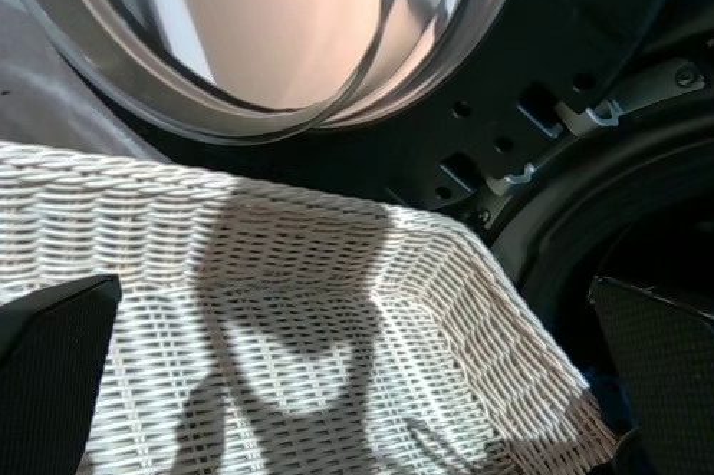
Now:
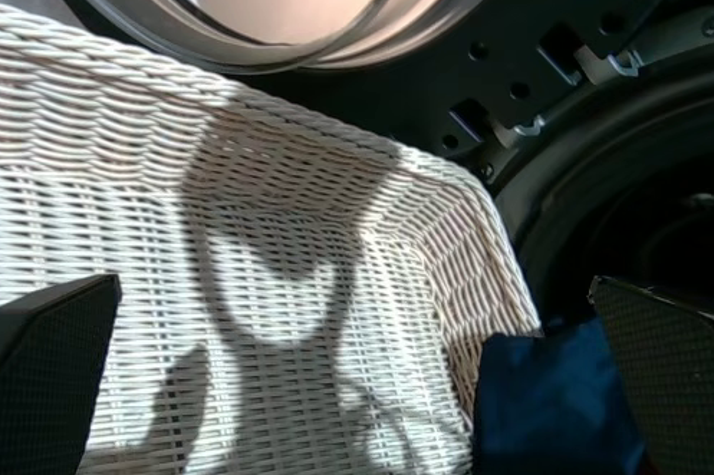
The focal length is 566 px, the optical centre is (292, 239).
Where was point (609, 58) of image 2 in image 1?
[587, 111]
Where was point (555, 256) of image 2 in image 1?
[558, 296]
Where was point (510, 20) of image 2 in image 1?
[486, 84]
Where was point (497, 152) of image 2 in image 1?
[491, 199]
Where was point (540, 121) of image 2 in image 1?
[531, 168]
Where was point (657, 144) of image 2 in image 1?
[646, 187]
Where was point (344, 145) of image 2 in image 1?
[330, 214]
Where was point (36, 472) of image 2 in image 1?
on the gripper
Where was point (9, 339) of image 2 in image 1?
on the gripper
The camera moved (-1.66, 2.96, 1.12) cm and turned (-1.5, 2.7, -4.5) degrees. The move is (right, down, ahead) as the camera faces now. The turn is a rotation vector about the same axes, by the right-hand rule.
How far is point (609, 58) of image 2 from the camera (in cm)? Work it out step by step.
Same point in image 1: (587, 111)
Lens distortion: small
With the camera's turn undone = (587, 111) rotated by (1.5, -2.7, 4.5) degrees = (565, 121)
Disparity in y = 121 - 58 = 63 px
Pixels from centre = 121 - 239 = -118 px
Depth = (focal length * move down - pixels from centre * move ahead) / disparity = (566 * 2.96 - (-118) * 1.12) / 63 = (1675.36 - (-132.16)) / 63 = 1807.52 / 63 = 28.7 cm
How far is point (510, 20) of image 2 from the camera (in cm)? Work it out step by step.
Same point in image 1: (486, 84)
Lens distortion: small
With the camera's turn undone = (486, 84) rotated by (1.5, -2.7, 4.5) degrees = (470, 85)
Disparity in y = 85 - 20 = 65 px
Pixels from centre = 85 - 239 = -154 px
Depth = (focal length * move down - pixels from centre * move ahead) / disparity = (566 * 2.96 - (-154) * 1.12) / 65 = (1675.36 - (-172.48)) / 65 = 1847.84 / 65 = 28.4 cm
